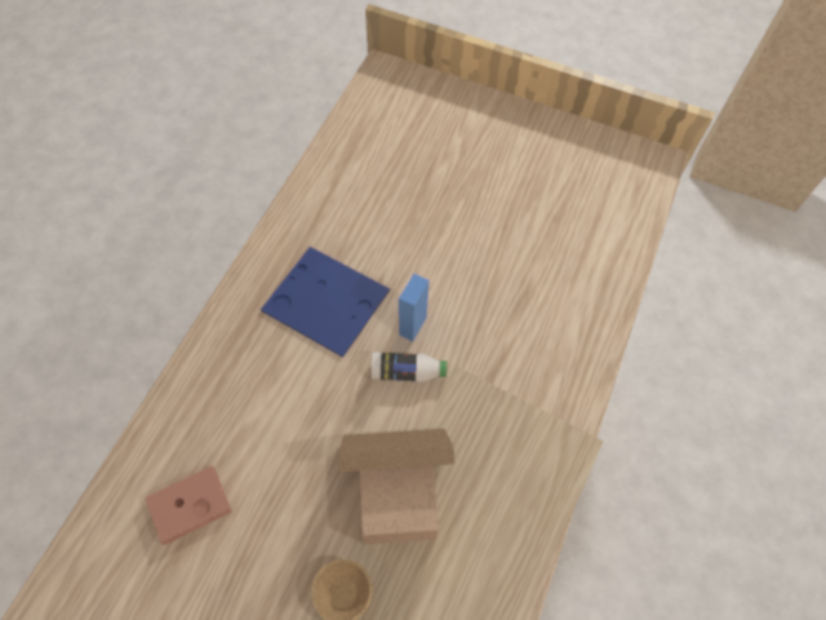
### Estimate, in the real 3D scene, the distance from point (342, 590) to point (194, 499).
About 11 inches

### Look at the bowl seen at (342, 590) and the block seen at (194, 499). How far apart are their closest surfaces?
About 7 inches

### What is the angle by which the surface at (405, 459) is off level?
About 29 degrees

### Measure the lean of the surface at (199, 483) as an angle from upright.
About 90 degrees

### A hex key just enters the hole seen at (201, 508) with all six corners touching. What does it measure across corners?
About 1 inch

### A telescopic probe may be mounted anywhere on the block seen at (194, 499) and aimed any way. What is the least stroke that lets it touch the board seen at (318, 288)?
About 11 inches

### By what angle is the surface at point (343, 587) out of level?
About 1 degree

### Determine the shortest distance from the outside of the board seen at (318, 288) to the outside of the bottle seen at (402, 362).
About 2 inches

